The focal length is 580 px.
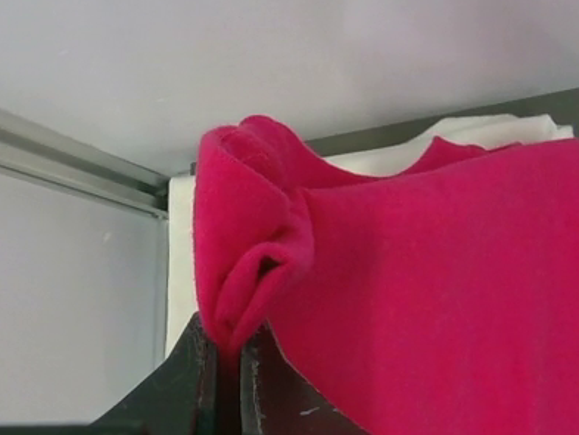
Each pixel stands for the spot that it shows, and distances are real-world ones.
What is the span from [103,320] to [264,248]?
13.33 inches

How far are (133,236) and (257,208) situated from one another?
0.36m

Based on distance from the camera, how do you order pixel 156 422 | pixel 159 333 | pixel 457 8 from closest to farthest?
1. pixel 156 422
2. pixel 457 8
3. pixel 159 333

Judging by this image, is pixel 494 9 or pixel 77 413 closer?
pixel 494 9

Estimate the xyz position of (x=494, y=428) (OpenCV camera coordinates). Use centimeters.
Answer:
(9.0, 9.3, 25.7)

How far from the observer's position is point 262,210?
0.13 meters

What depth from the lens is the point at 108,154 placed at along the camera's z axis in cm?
41.8

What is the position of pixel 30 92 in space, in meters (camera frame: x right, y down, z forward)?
(-0.148, -0.072, 0.318)

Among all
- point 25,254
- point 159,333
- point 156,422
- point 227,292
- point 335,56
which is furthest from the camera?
point 159,333

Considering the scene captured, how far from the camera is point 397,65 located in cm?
29.7

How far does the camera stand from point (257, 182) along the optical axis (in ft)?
0.44

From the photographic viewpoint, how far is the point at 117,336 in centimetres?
43.3

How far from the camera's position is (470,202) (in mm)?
278

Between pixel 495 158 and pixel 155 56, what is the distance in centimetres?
17.4

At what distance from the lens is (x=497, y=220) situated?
0.28 meters

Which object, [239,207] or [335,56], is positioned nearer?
[239,207]

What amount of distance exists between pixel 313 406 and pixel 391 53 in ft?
0.75

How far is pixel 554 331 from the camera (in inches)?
11.01

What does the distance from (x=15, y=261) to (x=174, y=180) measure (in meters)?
0.12

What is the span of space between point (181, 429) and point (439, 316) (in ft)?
0.66

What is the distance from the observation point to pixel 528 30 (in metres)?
0.27

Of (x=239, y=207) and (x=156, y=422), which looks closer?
(x=156, y=422)

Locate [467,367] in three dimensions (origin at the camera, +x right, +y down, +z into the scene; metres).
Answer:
(0.078, 0.067, 0.259)
